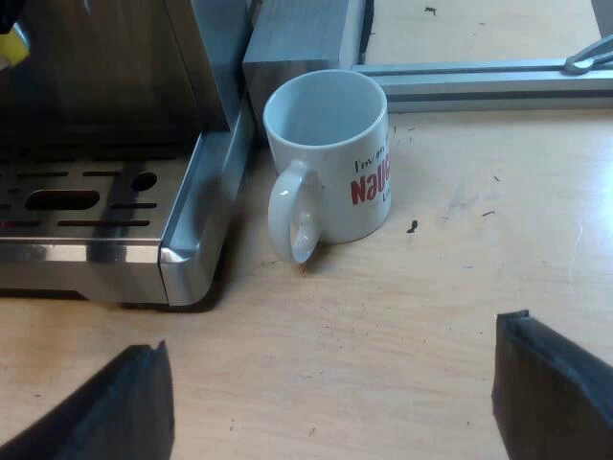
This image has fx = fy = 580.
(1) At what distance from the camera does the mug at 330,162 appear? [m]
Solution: 0.364 meters
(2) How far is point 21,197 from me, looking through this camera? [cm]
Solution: 42.1 centimeters
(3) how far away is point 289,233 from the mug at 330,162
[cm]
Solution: 5.1 centimeters
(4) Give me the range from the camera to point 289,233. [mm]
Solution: 365 millimeters
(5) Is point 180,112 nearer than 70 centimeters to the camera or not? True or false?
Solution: True
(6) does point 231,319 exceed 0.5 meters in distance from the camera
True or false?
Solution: False
